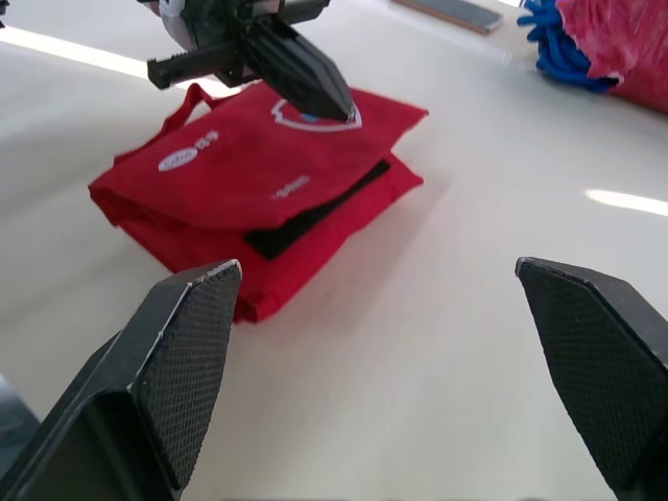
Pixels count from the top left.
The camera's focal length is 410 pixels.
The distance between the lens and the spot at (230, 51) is 22.7 centimeters.
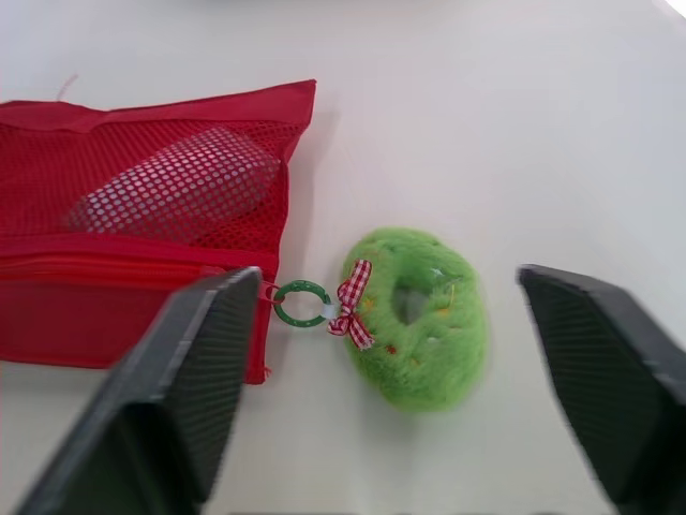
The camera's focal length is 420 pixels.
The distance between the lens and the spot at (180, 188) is 18.5 centimeters.
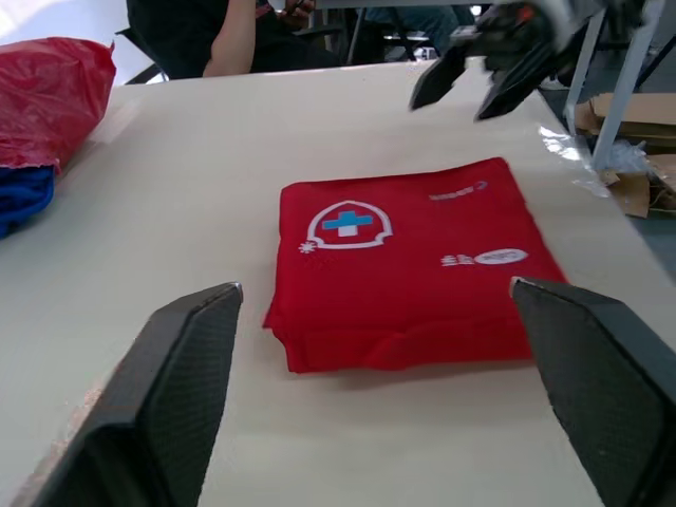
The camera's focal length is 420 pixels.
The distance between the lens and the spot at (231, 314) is 9.4 centimeters.
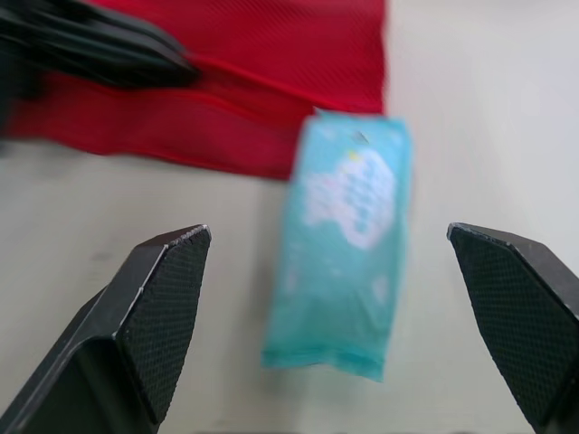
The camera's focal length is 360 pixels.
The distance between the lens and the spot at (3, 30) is 14.5 centimeters.
